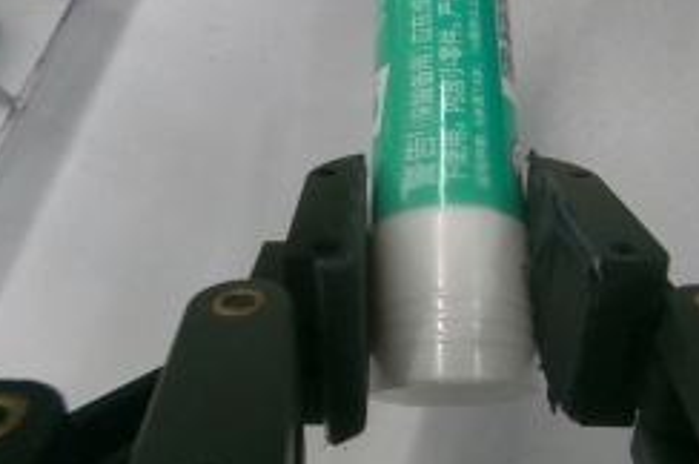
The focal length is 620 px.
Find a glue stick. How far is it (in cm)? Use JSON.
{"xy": [451, 302], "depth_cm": 8.3}
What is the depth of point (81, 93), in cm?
19.2
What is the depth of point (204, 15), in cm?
19.4
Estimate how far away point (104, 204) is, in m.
0.18
